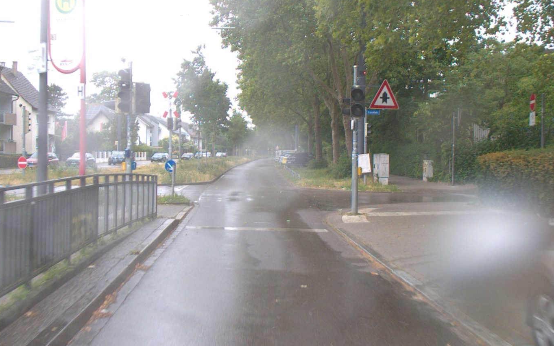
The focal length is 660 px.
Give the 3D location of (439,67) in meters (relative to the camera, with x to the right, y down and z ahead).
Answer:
(8.74, -5.41, 35.40)

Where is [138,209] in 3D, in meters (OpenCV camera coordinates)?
(-2.62, 0.67, 12.40)

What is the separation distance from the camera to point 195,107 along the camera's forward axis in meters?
37.1

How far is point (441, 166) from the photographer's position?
33.1 m

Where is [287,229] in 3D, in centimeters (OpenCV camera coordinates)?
(22, 111, 1364)

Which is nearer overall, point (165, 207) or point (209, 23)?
point (165, 207)

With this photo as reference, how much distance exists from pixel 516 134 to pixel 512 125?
0.96 meters

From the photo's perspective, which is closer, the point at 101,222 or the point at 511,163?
the point at 101,222

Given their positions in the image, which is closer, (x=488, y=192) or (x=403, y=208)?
(x=403, y=208)

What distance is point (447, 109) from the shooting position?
31646 mm

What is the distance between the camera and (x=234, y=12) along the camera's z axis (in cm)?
3735

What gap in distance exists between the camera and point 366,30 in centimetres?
1907

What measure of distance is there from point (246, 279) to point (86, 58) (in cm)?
353

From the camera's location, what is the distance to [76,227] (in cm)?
770

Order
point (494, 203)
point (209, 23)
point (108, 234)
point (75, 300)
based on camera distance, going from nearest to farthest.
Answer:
point (75, 300) < point (108, 234) < point (494, 203) < point (209, 23)

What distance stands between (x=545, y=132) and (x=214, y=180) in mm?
16386

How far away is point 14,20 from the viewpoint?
35.2m

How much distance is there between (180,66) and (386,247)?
72.6ft

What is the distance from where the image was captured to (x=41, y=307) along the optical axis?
19.1 ft

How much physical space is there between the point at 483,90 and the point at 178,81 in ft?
58.1

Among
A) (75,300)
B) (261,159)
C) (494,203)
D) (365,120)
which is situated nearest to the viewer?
(75,300)

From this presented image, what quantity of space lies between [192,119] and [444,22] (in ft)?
72.3

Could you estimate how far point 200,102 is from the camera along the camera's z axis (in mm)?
37846
